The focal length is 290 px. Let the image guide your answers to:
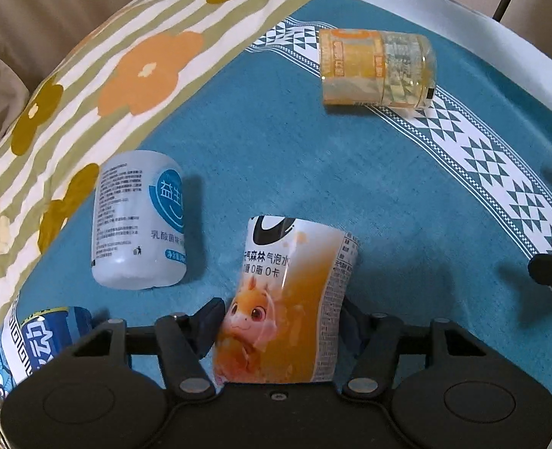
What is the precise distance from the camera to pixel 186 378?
0.06m

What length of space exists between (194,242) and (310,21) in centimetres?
25.8

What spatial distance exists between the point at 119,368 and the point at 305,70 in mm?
246

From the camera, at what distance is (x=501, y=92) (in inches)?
7.18

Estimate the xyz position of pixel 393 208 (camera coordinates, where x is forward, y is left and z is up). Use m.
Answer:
(0.174, -0.076, 0.011)

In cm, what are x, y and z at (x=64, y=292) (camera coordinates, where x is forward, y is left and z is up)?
(20.1, 19.3, -5.9)

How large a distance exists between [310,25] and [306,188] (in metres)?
0.20

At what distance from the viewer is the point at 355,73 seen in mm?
159

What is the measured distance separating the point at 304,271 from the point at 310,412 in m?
0.06

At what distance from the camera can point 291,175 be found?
0.633 ft

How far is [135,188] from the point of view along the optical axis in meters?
0.15

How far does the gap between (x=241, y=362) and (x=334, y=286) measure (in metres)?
0.05

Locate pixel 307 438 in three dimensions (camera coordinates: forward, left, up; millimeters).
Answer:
(44, -6, -41)

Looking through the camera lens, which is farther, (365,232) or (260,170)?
(260,170)

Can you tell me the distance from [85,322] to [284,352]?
15.2 centimetres

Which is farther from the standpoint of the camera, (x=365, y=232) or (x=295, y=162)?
(x=295, y=162)

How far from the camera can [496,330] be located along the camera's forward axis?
0.14 m

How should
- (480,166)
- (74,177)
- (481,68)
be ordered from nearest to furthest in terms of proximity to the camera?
(480,166)
(481,68)
(74,177)

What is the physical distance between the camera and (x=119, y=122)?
50.7 cm

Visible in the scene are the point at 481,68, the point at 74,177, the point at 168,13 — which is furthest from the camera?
the point at 168,13

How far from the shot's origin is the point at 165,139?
0.23 m

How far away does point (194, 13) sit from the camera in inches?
23.10

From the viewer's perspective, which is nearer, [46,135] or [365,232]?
[365,232]
